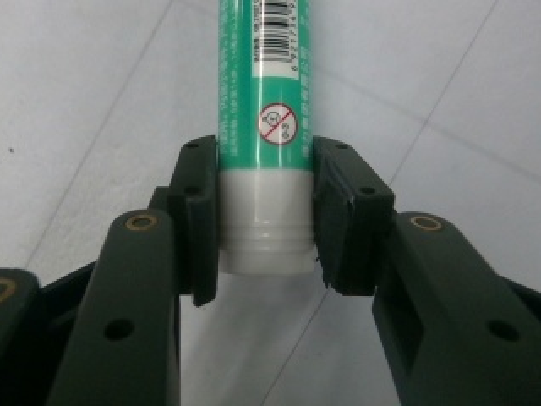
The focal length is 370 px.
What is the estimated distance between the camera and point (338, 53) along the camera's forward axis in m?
0.12

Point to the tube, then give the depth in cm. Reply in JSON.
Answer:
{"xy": [262, 127], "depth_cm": 8.2}

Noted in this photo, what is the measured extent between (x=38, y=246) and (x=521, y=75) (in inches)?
6.52

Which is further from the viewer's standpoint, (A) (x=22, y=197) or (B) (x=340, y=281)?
(A) (x=22, y=197)

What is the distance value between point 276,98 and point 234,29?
19 millimetres

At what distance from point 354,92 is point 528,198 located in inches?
2.35

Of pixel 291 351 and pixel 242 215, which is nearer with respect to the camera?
pixel 242 215

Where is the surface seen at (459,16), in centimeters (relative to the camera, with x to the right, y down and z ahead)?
(5.7, -5.7, 11.6)

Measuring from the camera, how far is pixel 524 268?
11.5cm

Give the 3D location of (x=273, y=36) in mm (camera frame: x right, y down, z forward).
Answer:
(0, -37, 81)

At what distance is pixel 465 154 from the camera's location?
4.53 inches

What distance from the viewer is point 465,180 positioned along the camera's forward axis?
0.12 metres

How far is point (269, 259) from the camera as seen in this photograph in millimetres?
82

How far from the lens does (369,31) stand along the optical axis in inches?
4.63

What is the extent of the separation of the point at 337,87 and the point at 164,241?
0.259 feet

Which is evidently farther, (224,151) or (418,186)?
(418,186)

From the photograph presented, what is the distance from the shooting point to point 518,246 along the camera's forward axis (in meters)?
0.12

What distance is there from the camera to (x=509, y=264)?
11.5 centimetres
